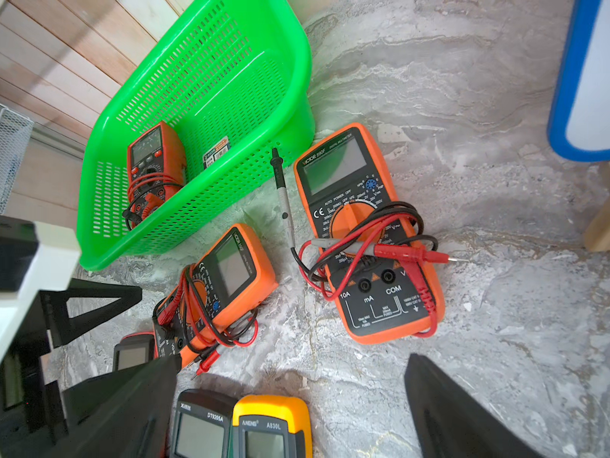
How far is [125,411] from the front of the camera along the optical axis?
0.07 meters

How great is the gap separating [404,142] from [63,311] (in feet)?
1.05

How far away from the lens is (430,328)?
0.607 feet

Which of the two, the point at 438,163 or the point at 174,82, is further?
the point at 174,82

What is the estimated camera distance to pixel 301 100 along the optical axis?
0.707 feet

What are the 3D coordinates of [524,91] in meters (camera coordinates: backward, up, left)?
(-0.223, 0.107, -0.183)

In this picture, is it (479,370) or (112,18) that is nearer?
(479,370)

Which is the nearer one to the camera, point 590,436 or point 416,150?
point 590,436

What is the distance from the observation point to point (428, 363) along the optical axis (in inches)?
3.50

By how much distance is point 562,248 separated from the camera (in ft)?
0.62

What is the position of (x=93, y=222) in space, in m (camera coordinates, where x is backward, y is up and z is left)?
(-0.353, 0.009, 0.305)

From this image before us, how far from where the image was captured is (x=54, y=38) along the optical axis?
1.292 ft

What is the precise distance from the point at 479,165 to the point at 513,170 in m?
0.02

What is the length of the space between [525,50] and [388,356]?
273mm

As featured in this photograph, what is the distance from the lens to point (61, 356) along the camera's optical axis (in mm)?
470

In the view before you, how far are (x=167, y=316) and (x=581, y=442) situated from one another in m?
0.35

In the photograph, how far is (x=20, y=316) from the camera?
13.3 cm

